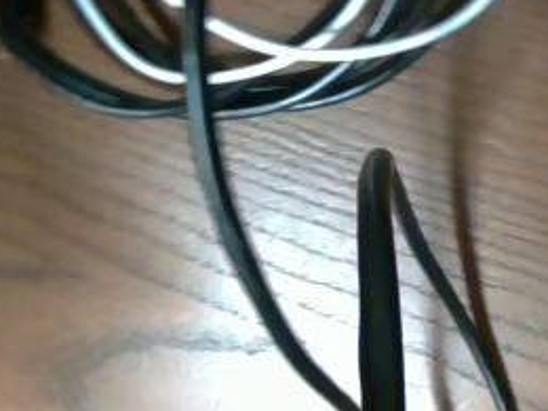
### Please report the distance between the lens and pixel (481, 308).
19.5 cm.

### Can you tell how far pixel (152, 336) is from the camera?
23.2 cm.

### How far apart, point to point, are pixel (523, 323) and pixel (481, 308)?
1.3 cm.

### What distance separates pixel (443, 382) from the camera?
20.3 cm.

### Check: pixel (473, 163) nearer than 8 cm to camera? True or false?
False.

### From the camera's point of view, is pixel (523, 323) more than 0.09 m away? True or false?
True.

